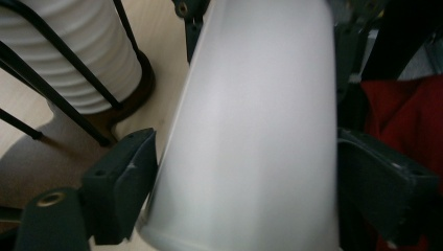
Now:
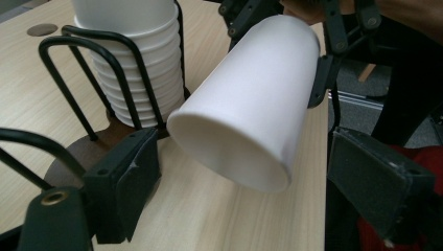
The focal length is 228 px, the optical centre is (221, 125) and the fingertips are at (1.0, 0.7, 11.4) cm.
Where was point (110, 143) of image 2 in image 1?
[58, 139]
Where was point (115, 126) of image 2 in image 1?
[61, 116]
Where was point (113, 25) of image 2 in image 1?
out of view
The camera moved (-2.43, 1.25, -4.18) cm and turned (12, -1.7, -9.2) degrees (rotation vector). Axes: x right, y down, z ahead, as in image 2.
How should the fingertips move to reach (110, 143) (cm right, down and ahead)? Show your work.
In image 1: (58, 139)
Lens distortion: small
Without the rotation = (58, 139) rotated by (-12, 1.7, 9.2) degrees = (60, 161)
Shift in x = 60 - 110 = -50 px
Pixels from centre = 60 - 221 = -161 px
Depth = (focal length × move right - pixels from centre × move ahead) / shift = (228 × (-2.43) - (-161) × (-4.18)) / (-50) = (-554.04 - 672.98) / (-50) = -1227.02 / (-50) = 24.5 cm
Right of the camera = (x - centre x) × depth / focal length = (110 - 221) × 24.5 / 228 = -11.9 cm
Down from the camera = (y - centre y) × depth / focal length = (143 - 125) × 24.5 / 228 = 1.9 cm
Offset = (right, down, depth) - fingertips = (-11.9, 1.9, 24.5) - (1.0, 0.7, 11.4) = (-12.9, 1.2, 13.1) cm
Between the fingers? no
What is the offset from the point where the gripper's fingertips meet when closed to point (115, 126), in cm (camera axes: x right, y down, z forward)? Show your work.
In image 1: (61, 116)
Lens distortion: small
Without the rotation = (61, 116) rotated by (-12, 1.7, 9.2) degrees = (70, 139)
Shift in x = 70 - 115 = -45 px
Pixels from centre = 70 - 221 = -151 px
Depth = (focal length × move right - pixels from centre × move ahead) / shift = (228 × (-2.43) - (-151) × (-4.18)) / (-45) = (-554.04 - 631.18) / (-45) = -1185.22 / (-45) = 26.3 cm
Right of the camera ≈ -12.3 cm
Down from the camera ≈ 0.0 cm
Offset = (right, down, depth) - fingertips = (-12.3, 0.0, 26.3) - (1.0, 0.7, 11.4) = (-13.3, -0.7, 14.9) cm
Between the fingers? no
